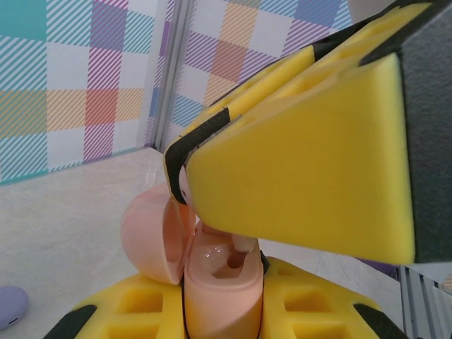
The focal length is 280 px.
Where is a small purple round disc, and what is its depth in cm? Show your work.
Position in the image: (13, 296)
Endpoints: (14, 287), (14, 323)
Size in pixels = 323 - 287 = 36 px
Actual size ≈ 4.1 cm
Distance = focal length * actual size / size in pixels = 280 * 4.1 / 36 = 31.9 cm
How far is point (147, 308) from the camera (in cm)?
7.1
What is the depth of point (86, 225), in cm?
47.5
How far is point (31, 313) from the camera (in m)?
0.325
